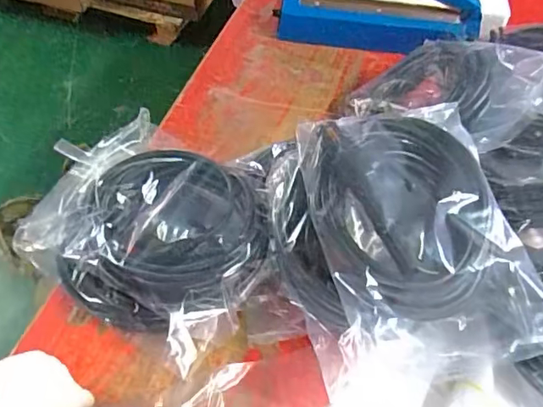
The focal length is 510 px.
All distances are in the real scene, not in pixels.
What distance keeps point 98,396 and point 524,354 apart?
1.655 ft

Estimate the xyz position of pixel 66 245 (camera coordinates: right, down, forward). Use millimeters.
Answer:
(-270, 55, 690)

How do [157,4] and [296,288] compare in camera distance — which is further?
[157,4]

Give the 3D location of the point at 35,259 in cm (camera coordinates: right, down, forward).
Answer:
(-33.4, 7.8, 74.3)

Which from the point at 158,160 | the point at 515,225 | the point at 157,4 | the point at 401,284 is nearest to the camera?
the point at 401,284

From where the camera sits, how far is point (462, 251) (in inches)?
22.97

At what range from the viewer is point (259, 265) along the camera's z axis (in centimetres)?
67.9

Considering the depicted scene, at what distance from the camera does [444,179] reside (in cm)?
64.8

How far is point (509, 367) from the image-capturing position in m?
0.625

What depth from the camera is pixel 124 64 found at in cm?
207.1

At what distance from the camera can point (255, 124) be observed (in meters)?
0.915

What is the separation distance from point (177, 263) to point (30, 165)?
1.413 m

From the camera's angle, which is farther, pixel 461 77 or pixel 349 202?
pixel 461 77

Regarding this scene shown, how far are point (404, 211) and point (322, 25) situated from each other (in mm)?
509

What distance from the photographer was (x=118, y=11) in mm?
1947

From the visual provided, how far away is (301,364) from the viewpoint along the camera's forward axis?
0.675 meters

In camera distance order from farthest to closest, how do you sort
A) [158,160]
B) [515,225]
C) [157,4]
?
[157,4], [158,160], [515,225]

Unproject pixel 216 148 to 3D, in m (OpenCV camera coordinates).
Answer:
(-0.095, -0.094, 0.887)

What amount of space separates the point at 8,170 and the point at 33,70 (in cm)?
45.7

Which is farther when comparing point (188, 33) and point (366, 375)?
point (188, 33)

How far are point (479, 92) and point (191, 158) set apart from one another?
0.434m

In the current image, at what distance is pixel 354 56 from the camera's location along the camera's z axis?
1027 mm

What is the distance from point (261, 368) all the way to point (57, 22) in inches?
74.95
